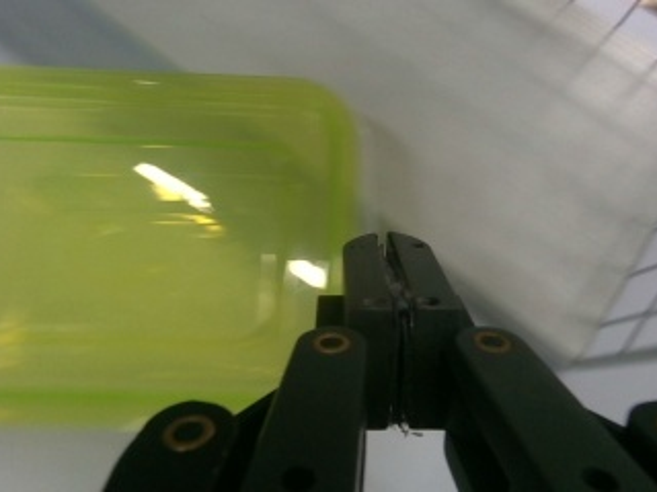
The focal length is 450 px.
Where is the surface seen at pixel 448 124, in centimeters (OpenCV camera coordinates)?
(5.3, -5.3, 19.3)

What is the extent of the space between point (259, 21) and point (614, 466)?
217mm

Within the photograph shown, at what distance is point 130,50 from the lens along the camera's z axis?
22.2 cm

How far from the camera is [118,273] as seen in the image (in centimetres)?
15.6

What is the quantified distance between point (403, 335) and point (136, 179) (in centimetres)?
11.9

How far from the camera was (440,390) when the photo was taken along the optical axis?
0.078 meters

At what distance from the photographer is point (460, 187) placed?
183 millimetres

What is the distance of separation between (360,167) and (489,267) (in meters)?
0.066

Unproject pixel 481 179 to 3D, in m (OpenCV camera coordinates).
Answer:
(0.064, -0.028, 0.184)

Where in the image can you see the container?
[118,234]

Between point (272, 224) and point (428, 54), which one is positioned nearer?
point (272, 224)

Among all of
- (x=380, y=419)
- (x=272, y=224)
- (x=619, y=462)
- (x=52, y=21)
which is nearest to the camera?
(x=619, y=462)

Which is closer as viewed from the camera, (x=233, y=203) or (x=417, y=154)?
(x=233, y=203)

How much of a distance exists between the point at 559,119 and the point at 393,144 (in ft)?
0.252

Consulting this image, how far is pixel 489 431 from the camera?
2.28 inches

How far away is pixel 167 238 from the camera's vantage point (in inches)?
6.17

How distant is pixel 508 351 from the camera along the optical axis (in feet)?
0.226

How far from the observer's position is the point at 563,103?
198 mm
